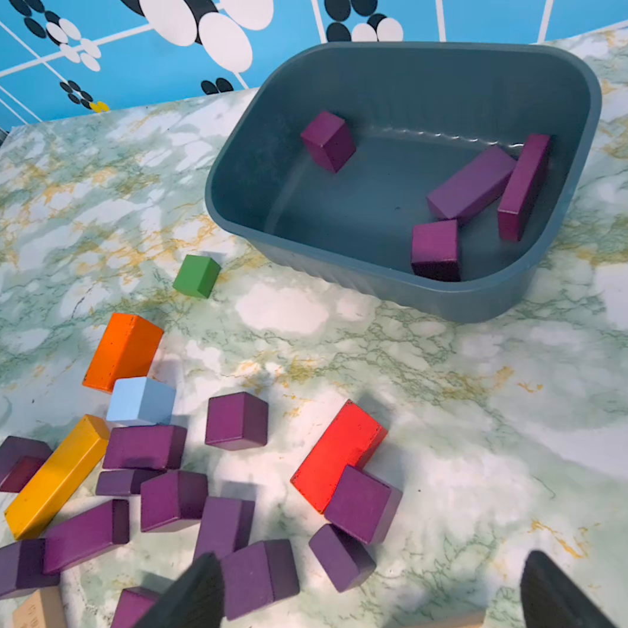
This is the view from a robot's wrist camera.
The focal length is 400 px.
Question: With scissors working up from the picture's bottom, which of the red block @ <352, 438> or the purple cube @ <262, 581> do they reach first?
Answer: the purple cube

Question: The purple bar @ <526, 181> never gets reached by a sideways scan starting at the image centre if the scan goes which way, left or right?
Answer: left

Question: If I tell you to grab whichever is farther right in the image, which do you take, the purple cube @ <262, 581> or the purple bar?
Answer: the purple bar

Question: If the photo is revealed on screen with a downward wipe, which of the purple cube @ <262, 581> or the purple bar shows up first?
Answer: the purple bar

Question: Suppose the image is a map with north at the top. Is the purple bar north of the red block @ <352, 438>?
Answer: yes

